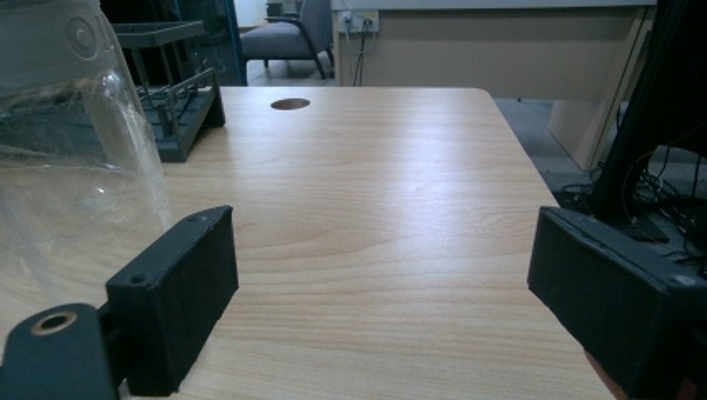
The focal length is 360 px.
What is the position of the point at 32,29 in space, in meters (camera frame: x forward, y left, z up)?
(0.079, 0.070, 0.037)

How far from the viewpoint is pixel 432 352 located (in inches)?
5.85

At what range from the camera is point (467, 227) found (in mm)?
221

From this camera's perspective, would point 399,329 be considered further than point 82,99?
Yes

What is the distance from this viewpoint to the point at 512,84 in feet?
5.018

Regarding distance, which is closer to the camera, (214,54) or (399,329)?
(399,329)

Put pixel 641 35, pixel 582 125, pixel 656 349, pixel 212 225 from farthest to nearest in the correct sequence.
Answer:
pixel 582 125, pixel 641 35, pixel 212 225, pixel 656 349

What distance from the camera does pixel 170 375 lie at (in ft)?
0.211

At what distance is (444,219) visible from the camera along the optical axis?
230 millimetres

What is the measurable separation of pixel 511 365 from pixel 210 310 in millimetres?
120

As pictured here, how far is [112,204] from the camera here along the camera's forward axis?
0.108 m

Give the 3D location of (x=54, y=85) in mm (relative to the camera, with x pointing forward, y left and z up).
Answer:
(83, 69, 26)

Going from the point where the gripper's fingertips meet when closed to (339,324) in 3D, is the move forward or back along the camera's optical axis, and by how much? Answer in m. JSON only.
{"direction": "forward", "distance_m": 0.050}

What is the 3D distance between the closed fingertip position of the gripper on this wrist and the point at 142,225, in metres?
0.077

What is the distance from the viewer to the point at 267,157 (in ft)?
1.051

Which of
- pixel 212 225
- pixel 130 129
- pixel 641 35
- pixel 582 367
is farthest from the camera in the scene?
pixel 641 35

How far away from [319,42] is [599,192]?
9.004 ft

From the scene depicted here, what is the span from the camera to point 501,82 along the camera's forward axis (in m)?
1.530

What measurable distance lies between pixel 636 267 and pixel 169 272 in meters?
0.083

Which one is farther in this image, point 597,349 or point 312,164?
point 312,164

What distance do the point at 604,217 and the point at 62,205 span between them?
1547 mm

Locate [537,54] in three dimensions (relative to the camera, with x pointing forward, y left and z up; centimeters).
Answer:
(146.1, -75.0, 59.1)

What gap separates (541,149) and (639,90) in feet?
2.553

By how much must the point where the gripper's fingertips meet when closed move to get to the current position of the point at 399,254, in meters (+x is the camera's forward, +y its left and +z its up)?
(0.091, -0.017, -0.024)

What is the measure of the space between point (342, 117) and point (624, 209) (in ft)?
4.235

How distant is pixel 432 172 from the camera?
0.286 m

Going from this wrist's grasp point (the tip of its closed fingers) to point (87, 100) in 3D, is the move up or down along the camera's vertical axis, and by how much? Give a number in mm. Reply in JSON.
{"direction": "up", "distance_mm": 32}
